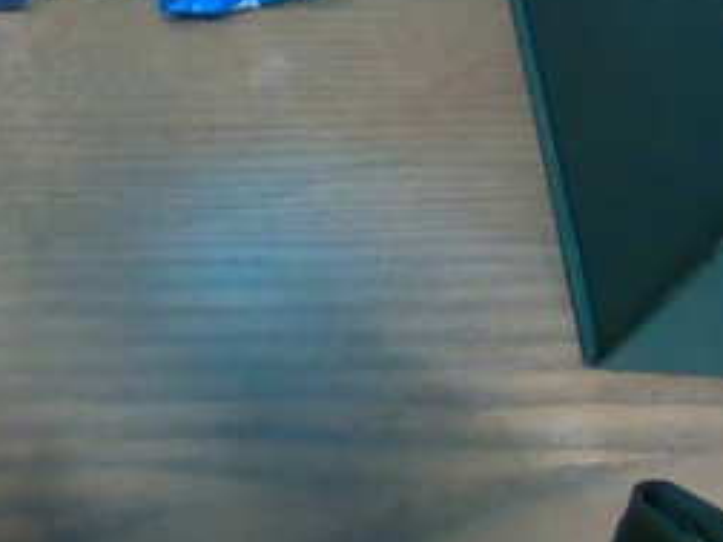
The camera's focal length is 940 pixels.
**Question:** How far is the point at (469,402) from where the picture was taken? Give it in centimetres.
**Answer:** ~22.4 centimetres.

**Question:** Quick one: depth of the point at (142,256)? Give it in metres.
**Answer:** ~0.224 metres.

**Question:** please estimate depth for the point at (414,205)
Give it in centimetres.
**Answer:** ~24.8 centimetres.

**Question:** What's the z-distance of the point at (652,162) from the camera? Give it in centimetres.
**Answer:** ~21.6 centimetres.

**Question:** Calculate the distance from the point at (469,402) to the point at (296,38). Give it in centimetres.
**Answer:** ~11.5 centimetres.

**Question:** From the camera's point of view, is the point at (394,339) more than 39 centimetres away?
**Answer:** No.

